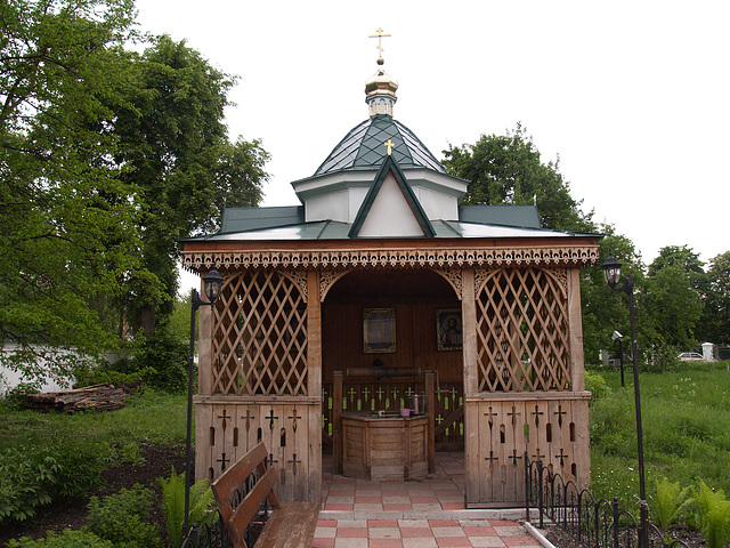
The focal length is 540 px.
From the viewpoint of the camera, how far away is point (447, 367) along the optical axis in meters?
9.54

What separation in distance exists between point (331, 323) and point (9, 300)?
15.9 feet

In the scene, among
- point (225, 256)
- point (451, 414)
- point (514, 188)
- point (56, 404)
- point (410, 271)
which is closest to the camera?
point (225, 256)

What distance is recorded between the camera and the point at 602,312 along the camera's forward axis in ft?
72.5

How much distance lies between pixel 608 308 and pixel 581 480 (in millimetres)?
17670

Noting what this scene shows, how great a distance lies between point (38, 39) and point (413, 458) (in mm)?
7587

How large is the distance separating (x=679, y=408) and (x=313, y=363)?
32.7 feet

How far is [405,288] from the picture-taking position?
9.00m

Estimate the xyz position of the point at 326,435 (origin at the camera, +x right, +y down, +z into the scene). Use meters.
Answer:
(-0.63, 2.65, 8.93)

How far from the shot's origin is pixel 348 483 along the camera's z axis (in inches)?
278

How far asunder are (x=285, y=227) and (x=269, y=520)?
3.92 m

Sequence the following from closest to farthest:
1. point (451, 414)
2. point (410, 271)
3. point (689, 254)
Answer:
point (410, 271) < point (451, 414) < point (689, 254)

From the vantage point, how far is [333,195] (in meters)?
9.20

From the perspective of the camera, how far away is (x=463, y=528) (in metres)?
5.63

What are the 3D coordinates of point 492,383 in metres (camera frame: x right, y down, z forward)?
(1.85, 1.58, 7.90)

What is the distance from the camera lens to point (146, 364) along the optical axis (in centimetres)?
1805

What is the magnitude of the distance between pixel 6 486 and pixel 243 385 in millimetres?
2492

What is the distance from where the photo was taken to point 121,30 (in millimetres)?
8742

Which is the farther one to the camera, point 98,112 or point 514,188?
point 514,188

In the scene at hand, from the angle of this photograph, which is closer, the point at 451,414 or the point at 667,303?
the point at 451,414

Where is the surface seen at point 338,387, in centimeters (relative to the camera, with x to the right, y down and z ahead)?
(-37, 157, 754)

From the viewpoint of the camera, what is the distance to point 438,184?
920 centimetres

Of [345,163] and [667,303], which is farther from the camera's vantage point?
[667,303]
